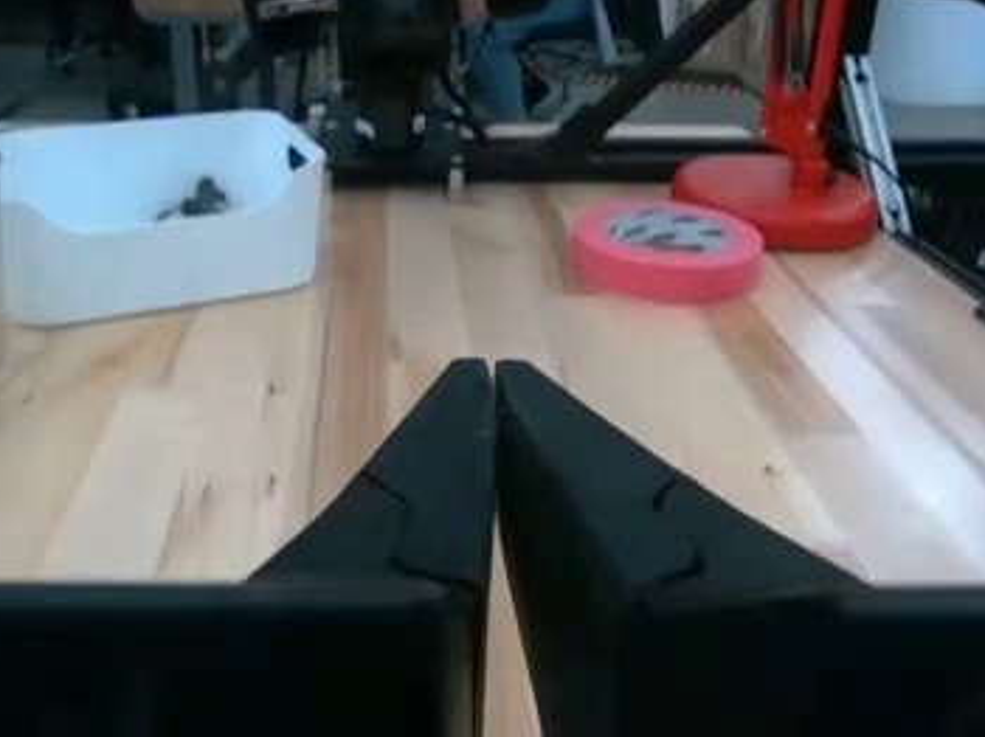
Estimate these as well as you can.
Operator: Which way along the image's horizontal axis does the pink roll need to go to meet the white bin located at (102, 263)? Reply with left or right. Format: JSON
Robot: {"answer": "left"}
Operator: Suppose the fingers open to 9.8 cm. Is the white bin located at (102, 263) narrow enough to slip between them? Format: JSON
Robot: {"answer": false}
